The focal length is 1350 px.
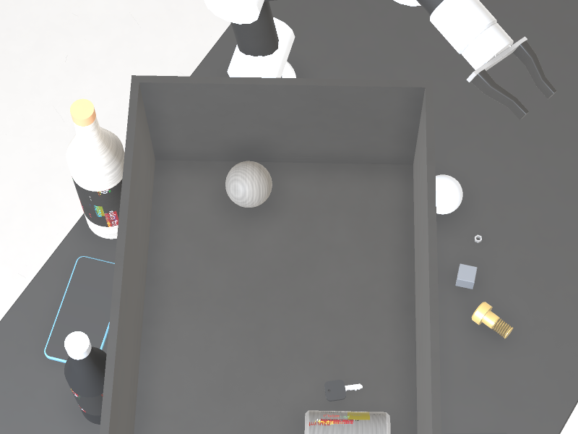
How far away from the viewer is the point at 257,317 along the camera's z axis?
1.88 m

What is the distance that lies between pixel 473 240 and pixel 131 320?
1.669ft

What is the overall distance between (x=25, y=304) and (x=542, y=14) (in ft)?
2.95

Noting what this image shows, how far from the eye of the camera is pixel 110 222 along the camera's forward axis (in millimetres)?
1886

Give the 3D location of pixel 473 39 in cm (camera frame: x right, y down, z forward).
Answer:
(25.1, -24.2, 184.2)

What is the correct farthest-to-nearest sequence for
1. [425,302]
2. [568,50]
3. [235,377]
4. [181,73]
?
1. [181,73]
2. [568,50]
3. [235,377]
4. [425,302]

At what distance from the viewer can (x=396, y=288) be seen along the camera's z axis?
1.89m

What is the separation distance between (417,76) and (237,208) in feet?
1.15

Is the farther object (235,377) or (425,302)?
(235,377)

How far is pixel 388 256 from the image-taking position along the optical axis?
6.285 ft

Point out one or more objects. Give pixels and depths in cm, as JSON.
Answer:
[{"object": "bolt", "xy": [490, 320], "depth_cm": 184.9}, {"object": "bottle", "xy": [96, 169], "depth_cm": 175.8}]

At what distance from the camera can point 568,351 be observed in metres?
1.85

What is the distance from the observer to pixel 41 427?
1.81 metres

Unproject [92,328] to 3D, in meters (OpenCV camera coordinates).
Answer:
(-0.272, 0.154, 1.867)

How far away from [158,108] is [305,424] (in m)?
0.47

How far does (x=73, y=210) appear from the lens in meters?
2.67

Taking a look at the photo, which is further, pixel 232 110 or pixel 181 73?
pixel 181 73

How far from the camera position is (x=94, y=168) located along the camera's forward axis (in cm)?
175.7
